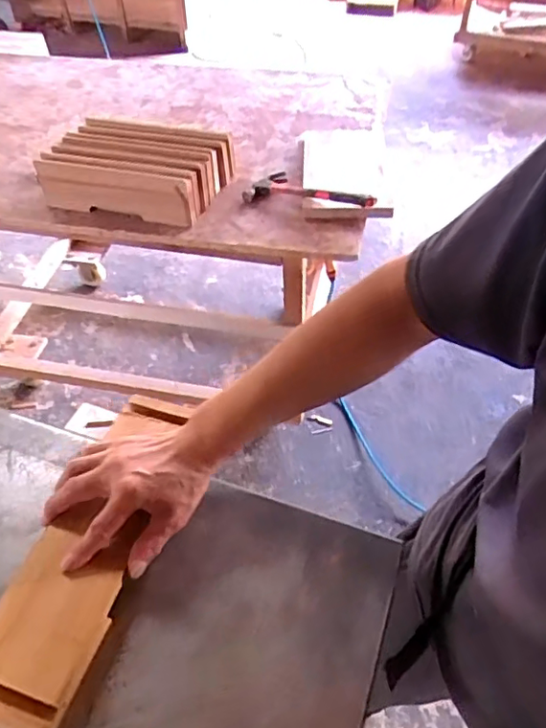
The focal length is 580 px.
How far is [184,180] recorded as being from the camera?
107.3 cm

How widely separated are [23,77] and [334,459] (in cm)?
141.0

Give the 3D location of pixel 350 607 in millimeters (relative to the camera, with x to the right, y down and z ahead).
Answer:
(69, 217, 513)

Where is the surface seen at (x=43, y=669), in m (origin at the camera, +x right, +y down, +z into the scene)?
(-0.183, 0.244, 0.461)

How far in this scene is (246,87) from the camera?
1.522 meters

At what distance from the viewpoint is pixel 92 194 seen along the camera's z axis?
1.142 metres

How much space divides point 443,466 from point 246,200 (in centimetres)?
104.4

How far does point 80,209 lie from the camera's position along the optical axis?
45.91 inches

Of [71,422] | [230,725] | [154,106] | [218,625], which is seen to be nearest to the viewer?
[230,725]

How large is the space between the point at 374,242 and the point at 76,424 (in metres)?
1.346

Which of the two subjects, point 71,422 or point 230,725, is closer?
point 230,725

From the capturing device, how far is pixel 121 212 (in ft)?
3.733

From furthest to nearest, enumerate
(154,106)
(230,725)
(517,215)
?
1. (154,106)
2. (230,725)
3. (517,215)

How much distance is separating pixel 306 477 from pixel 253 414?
44.72 inches

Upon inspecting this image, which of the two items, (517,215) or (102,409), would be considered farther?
(102,409)

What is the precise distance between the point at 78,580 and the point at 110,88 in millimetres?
1459

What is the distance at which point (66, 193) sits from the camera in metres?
1.156

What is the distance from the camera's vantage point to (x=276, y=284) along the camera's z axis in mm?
2146

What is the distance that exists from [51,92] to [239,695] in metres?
1.616

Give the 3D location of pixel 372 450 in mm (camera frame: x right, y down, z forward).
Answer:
(291, 254, 1693)

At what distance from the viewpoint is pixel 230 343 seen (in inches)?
78.88

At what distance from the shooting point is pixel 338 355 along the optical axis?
529 mm

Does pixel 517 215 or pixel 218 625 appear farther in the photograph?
pixel 218 625
